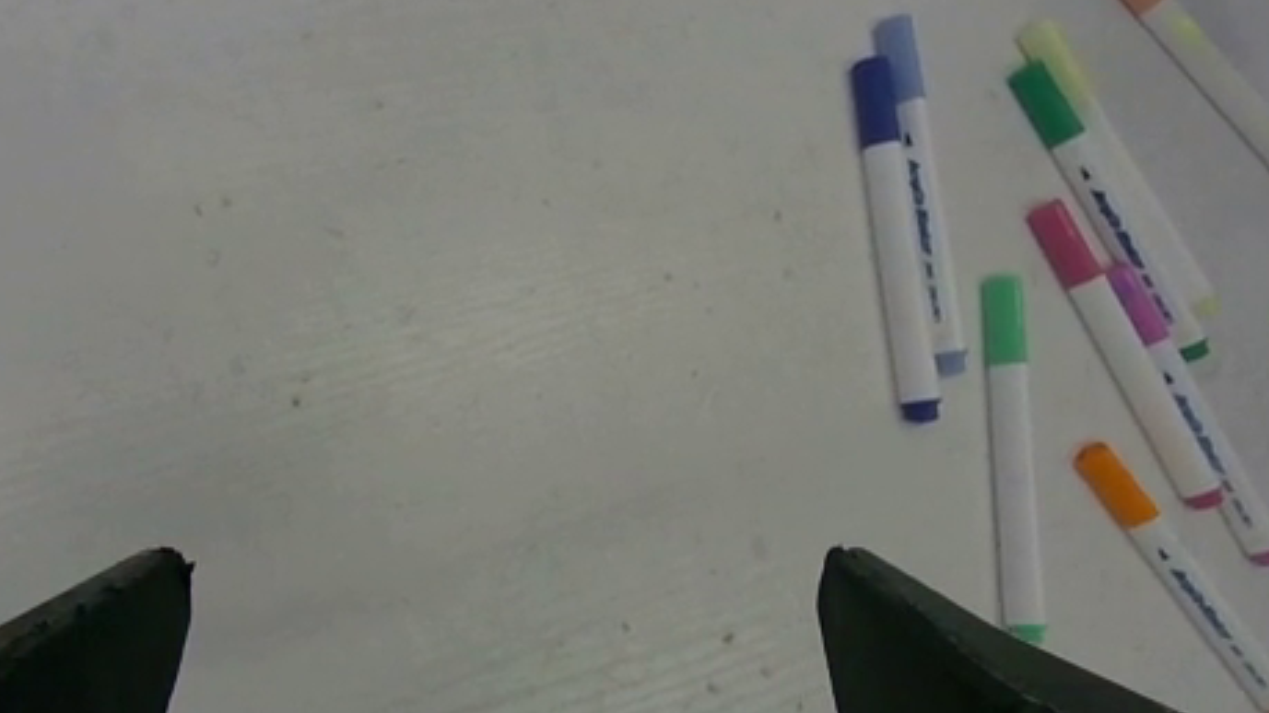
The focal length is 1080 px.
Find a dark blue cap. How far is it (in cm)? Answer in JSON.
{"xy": [875, 89], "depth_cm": 35.8}
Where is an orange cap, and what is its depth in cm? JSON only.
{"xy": [1115, 485], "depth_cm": 36.8}
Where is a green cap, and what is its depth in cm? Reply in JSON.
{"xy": [1004, 291], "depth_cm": 36.4}
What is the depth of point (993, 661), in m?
0.101
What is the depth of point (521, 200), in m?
0.323
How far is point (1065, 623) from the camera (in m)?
0.362
